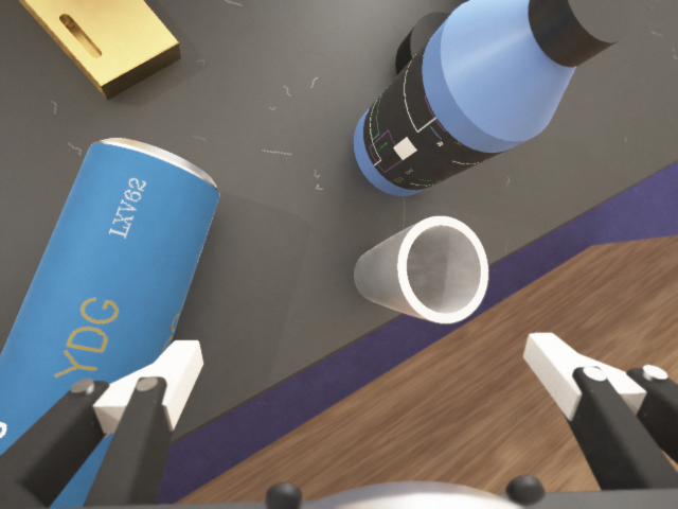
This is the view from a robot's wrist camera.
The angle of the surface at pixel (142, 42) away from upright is 90°.
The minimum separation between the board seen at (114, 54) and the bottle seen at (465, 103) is 10 cm.
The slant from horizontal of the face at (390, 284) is 85°.
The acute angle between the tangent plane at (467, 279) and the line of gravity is 4°.
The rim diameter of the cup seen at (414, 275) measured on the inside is 4 cm.
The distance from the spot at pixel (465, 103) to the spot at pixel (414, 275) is 10 cm.
